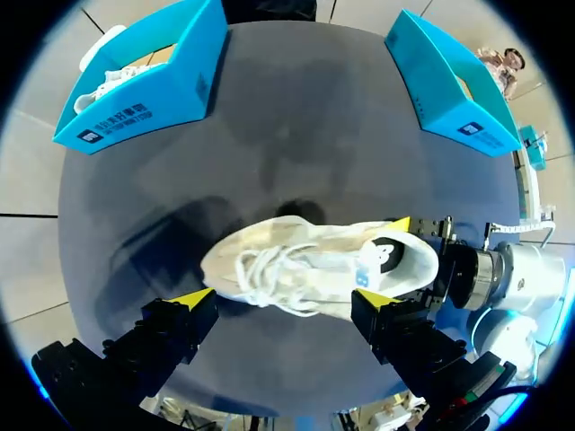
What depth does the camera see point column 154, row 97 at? 17.7 centimetres
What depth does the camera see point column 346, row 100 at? 27.5 centimetres
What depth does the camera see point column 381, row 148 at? 27.5 centimetres
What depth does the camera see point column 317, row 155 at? 27.2 centimetres
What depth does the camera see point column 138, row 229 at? 26.4 centimetres
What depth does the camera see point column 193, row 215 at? 26.7 centimetres
